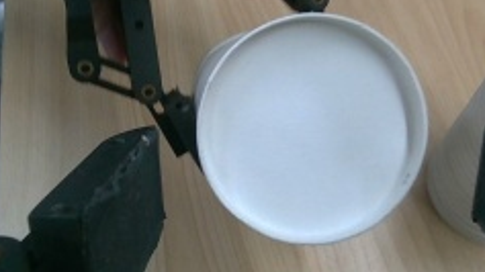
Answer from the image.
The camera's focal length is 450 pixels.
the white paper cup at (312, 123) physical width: 7.7 centimetres
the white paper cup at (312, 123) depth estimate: 15.1 centimetres
